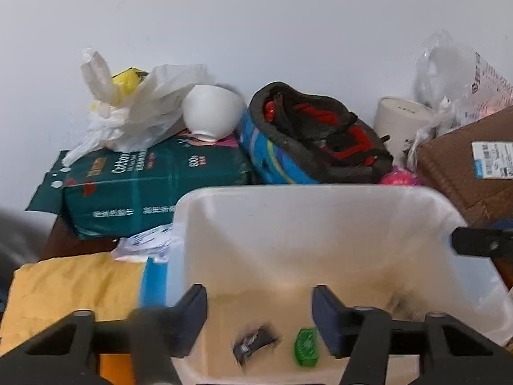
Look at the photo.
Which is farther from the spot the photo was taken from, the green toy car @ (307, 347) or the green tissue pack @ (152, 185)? That's the green tissue pack.
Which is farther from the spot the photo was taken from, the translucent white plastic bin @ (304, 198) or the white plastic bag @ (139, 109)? That's the white plastic bag.
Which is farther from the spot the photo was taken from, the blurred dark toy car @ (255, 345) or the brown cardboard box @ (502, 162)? That's the brown cardboard box.
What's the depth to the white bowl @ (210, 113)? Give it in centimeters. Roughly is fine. The depth is 46 cm.
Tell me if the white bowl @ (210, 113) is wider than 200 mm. No
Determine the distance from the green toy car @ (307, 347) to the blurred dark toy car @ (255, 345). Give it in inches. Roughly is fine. Roughly 2 in in a straight line.
